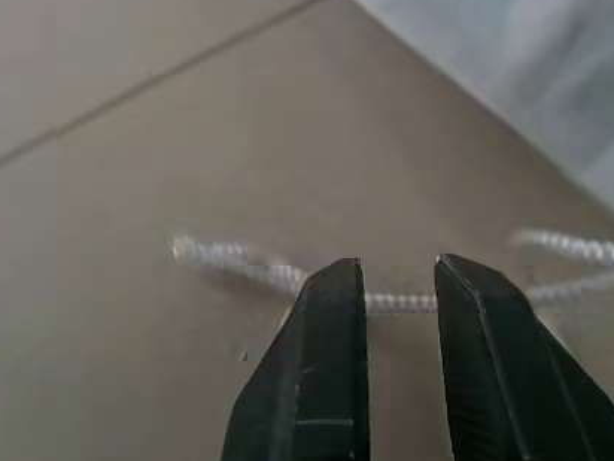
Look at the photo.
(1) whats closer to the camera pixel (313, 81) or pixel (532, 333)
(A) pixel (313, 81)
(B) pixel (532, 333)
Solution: (B) pixel (532, 333)
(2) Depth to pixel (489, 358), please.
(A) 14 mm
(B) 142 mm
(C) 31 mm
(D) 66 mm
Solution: (D) 66 mm
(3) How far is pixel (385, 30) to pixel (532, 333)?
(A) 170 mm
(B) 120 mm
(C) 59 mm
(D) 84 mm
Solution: (A) 170 mm
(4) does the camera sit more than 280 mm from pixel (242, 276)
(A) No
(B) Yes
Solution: (A) No
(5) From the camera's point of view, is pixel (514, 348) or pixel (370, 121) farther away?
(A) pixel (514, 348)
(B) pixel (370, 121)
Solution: (B) pixel (370, 121)
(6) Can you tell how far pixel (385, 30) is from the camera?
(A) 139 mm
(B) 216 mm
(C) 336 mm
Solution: (B) 216 mm
